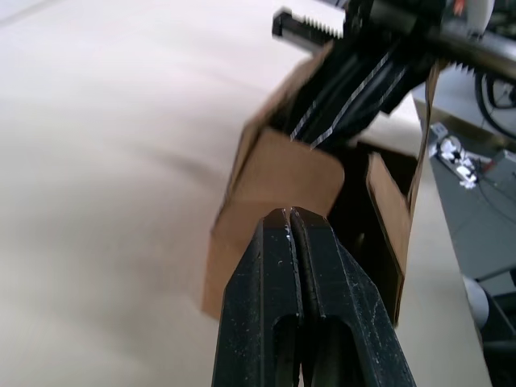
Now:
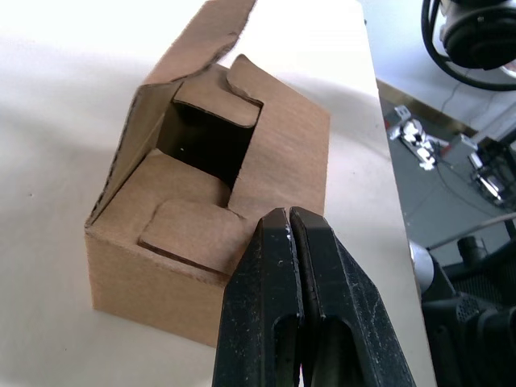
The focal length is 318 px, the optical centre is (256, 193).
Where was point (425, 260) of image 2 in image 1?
[477, 293]
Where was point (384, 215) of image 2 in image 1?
[439, 256]
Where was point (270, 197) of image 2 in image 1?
hidden
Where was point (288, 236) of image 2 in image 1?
on the gripper
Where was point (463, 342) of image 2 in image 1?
out of view
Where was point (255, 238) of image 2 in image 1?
on the gripper
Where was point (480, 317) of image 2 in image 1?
out of view
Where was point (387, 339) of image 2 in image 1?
on the gripper
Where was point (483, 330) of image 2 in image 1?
out of view
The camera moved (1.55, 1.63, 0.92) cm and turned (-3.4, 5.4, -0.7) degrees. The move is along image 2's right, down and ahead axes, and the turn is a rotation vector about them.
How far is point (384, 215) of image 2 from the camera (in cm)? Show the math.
In image 1: (439, 256)
Lens distortion: small
Without the rotation = (439, 256) rotated by (3.4, -5.4, 0.7) degrees = (399, 236)
Shift in y = 236 - 215 = 21 px
Pixels from centre = 236 - 193 = 43 px
Depth = (focal length × move down - pixels from centre × move ahead) / shift = (318 × 1.63 - 43 × 0.92) / 21 = (518.34 - 39.56) / 21 = 478.78 / 21 = 22.8 cm
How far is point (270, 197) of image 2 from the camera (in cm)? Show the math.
In image 1: hidden, so can't triangulate
Depth ≈ 11.1 cm
